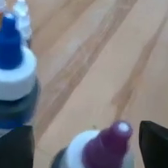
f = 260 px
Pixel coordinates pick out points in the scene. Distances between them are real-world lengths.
How far from point column 72, row 61 is point column 154, row 81?

Roughly 0.086m.

I'd like the distance from the camera to point column 72, row 61.

Estimated at 0.264m.

How far is point column 117, row 112 from where the picture was taken?

Roughly 0.237m.

Of point column 90, row 136 and point column 154, row 81, which lies nearer to the camera?

Pretty sure it's point column 90, row 136.

What's the camera's distance to point column 132, row 68?

The camera is 0.278m from point column 132, row 68.

For this image, determine the depth of point column 43, row 29.

0.285m.

How much distance separates the camera from point column 136, row 33?

Approximately 0.317m.

